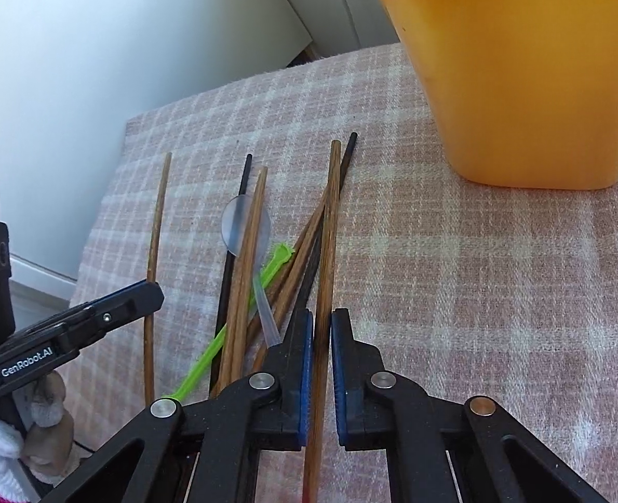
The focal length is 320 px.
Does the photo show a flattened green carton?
no
Ranking the spot at column 174, row 29 and the spot at column 474, row 196 by distance from the camera, which comes out farther?
the spot at column 174, row 29
